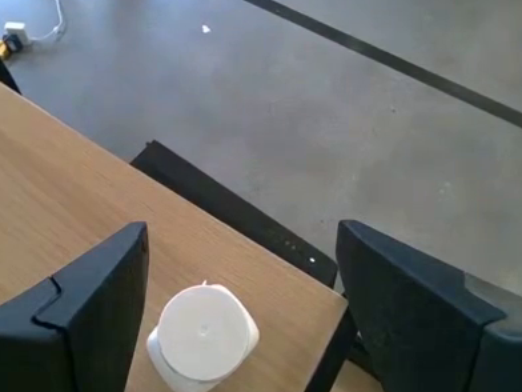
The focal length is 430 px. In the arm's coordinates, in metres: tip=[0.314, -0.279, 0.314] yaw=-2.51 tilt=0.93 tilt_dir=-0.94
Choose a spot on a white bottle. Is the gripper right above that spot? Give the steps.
White bottle: at (203, 336)
Spot straight below the gripper: (235, 321)
Gap right in the picture ≈ -0.014 m
Gap up in the picture ≈ -0.006 m
Picture right, in the arm's axes = (cos(yaw), sin(yaw)) = (cos(-2.51), sin(-2.51)) = (-0.807, -0.590)
Picture up, in the arm's axes = (-sin(yaw), cos(yaw)) = (0.590, -0.807)
Move = gap right · picture right + gap up · picture up = -0.014 · (-0.807, -0.590) + (-0.006) · (0.590, -0.807) = (0.008, 0.013) m
Target = tip + move = (0.314, -0.279) + (0.008, 0.013) = (0.322, -0.266) m
Length of the move = √(0.008² + 0.013²) = 0.015 m
Lined up (within 0.02 m)? 0.015 < 0.02, so yes
